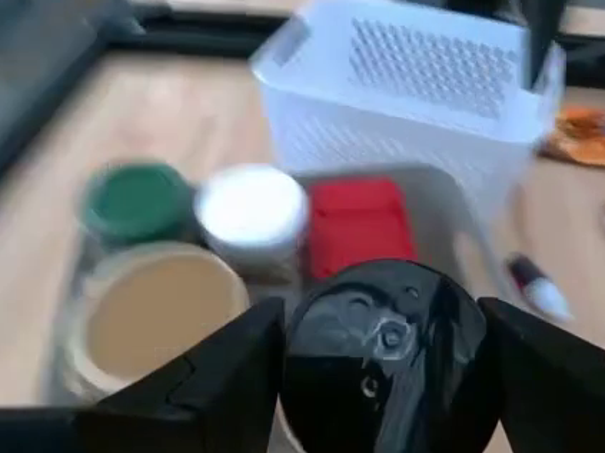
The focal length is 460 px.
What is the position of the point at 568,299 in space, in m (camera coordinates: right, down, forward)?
(0.172, 0.047, 0.283)

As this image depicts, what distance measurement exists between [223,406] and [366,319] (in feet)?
0.11

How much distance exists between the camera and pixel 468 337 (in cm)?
8.6

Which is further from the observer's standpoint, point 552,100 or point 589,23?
point 589,23

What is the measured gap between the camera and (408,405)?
0.08 meters

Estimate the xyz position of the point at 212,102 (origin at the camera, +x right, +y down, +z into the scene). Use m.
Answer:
(-0.082, -0.114, 0.439)

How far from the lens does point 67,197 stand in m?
0.36

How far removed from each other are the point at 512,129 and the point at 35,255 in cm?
36.9

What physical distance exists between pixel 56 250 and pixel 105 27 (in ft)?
0.92

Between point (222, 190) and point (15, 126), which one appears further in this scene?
point (15, 126)

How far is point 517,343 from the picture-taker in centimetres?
8.1

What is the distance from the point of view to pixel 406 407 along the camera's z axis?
0.08 meters

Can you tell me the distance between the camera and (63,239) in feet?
1.10

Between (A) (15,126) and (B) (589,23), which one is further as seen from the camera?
(B) (589,23)

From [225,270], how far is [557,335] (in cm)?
11.5

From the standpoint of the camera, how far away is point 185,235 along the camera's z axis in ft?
0.66

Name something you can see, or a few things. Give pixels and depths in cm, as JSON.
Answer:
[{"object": "brown-lidded jar", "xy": [159, 316], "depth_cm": 16.0}, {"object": "white perforated basket", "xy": [416, 73], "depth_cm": 40.7}, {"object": "red packet", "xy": [359, 226], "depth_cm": 21.7}, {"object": "white-capped jar", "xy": [251, 207], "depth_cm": 19.2}, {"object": "green-lidded jar", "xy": [136, 206], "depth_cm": 19.8}]

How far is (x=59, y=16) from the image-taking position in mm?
2427
